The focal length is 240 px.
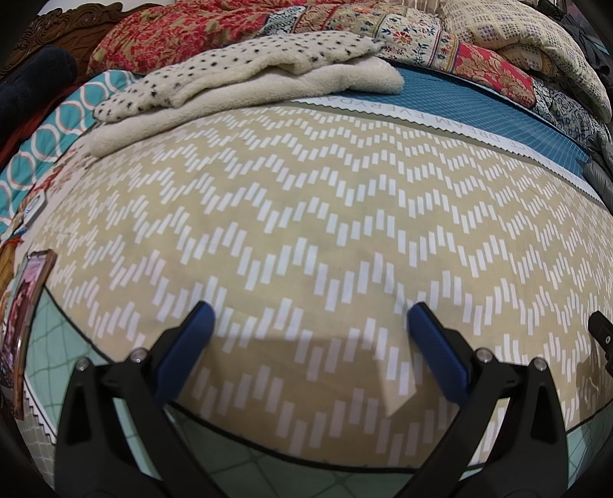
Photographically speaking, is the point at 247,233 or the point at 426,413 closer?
the point at 426,413

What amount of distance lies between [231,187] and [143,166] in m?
0.10

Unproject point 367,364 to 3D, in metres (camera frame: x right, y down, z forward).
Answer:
(0.025, 0.052, 0.090)

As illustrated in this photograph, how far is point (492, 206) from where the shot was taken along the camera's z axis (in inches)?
5.52

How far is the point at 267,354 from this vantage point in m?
0.09

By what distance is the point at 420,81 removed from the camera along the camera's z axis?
12.29 inches

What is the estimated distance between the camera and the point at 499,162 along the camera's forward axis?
0.18 meters

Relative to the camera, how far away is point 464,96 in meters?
0.29

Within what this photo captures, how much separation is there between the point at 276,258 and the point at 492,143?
281mm

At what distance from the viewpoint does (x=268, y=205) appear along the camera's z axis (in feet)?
0.46

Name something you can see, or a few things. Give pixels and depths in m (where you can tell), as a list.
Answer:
- beige cloth [307,215]: 0.137 m
- bed [268,471]

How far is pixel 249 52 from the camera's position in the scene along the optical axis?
0.23 m

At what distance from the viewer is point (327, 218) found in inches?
5.32

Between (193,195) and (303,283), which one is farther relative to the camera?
(193,195)

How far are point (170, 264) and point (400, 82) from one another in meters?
0.34

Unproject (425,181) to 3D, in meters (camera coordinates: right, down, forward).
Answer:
(0.086, -0.046, 0.156)

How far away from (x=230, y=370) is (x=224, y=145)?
17.0 cm
